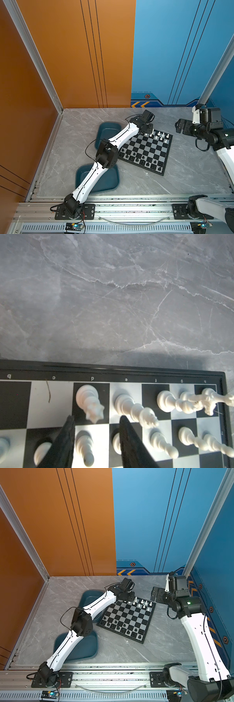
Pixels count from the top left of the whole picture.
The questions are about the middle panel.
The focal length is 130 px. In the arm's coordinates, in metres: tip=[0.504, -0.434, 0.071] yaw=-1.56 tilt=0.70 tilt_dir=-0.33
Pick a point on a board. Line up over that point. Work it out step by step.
Board: at (117, 373)
Going straight down, the gripper lands at: (88, 413)
Error right in the image ≈ 0.028 m
Error up in the image ≈ 0.034 m
Image right, in the arm's axes = (cos(yaw), sin(yaw)) = (cos(-1.56), sin(-1.56)) = (0.011, -1.000)
Image up, in the arm's axes = (-sin(yaw), cos(yaw)) = (1.000, 0.011)
Move = error right * image right + error up * image up = 0.028 * (0.011, -1.000) + 0.034 * (1.000, 0.011) = (0.034, -0.028) m
Target = tip + move = (0.504, -0.434) + (0.034, -0.028) = (0.538, -0.462) m
Distance to move = sqrt(0.034^2 + (-0.028)^2) = 0.044 m
Already lined up (within 0.02 m)? 0.044 >= 0.02, so no
